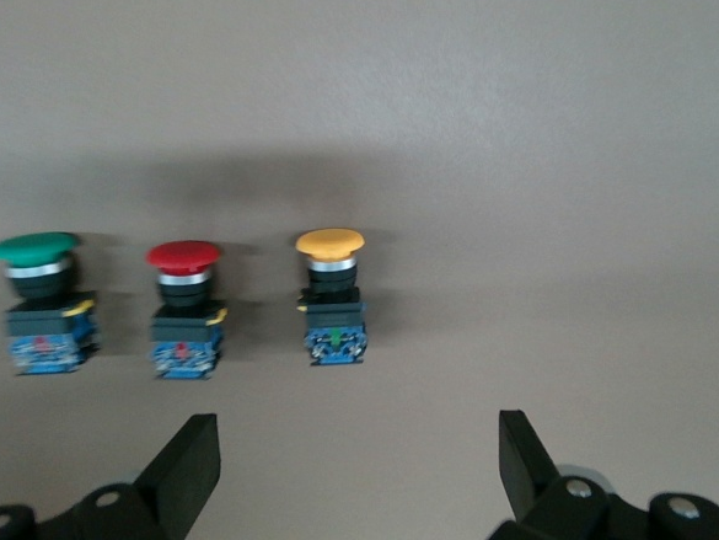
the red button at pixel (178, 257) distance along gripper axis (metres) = 0.11
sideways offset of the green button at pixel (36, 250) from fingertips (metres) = left 0.19
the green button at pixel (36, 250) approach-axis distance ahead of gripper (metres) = 0.11
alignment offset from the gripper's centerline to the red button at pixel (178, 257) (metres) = left 0.11; up 0.04
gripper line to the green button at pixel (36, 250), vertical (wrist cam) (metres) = up 0.05
